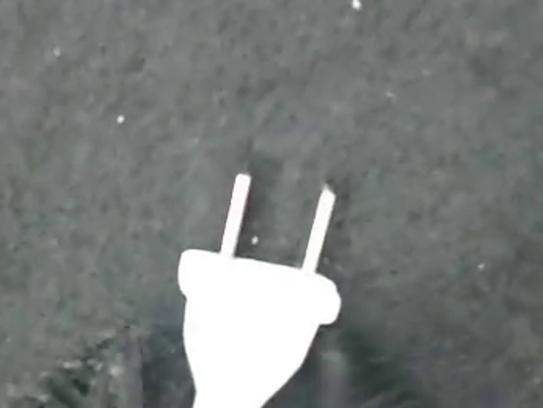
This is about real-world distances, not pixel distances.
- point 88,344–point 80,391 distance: 15 millimeters
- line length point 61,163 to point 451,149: 59 millimeters
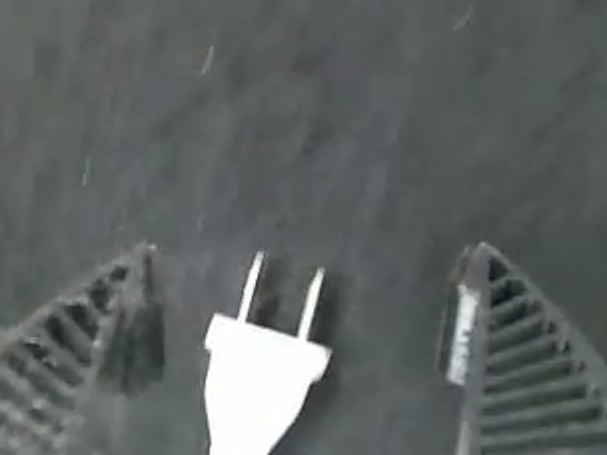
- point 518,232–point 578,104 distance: 31 millimeters
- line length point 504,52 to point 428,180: 33 millimeters
